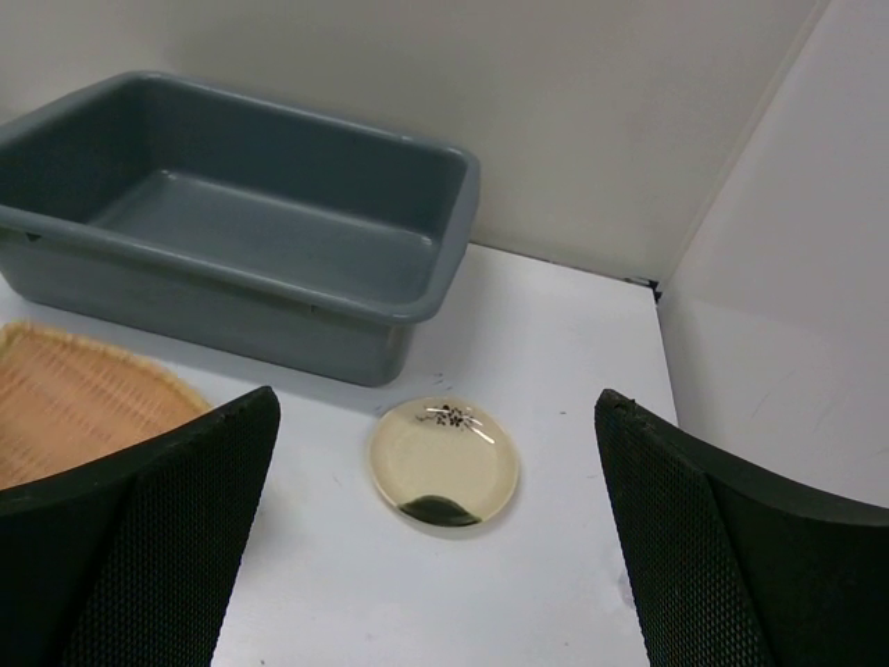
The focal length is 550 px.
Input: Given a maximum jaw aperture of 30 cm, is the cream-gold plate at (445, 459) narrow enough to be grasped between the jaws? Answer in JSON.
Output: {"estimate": true}
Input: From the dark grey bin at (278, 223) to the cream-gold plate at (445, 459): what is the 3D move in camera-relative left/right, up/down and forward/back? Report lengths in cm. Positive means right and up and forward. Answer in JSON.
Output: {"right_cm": 24.6, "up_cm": -28.5, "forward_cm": -23.5}
